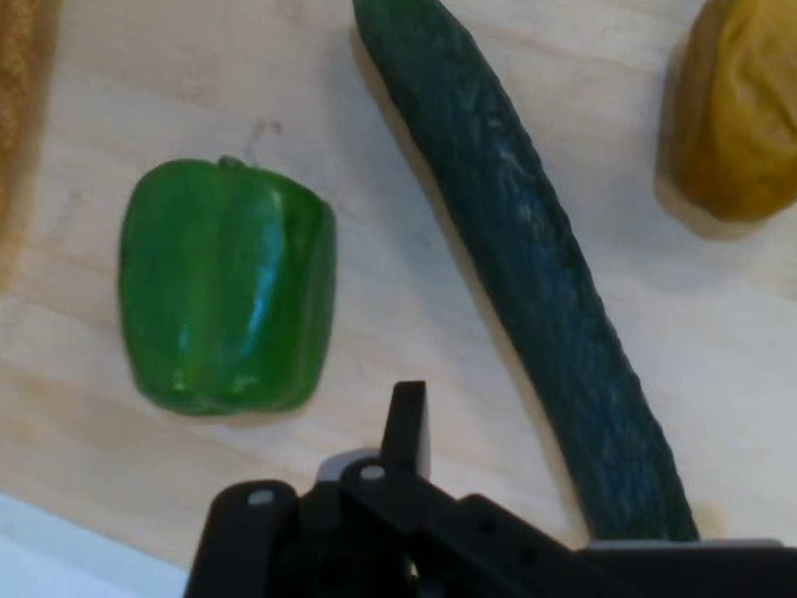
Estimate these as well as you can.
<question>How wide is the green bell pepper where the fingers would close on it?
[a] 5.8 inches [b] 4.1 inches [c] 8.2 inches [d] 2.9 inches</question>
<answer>d</answer>
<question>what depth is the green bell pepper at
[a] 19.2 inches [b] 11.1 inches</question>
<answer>b</answer>
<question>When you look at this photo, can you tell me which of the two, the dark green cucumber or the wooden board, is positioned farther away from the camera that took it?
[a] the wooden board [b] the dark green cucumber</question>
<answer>a</answer>
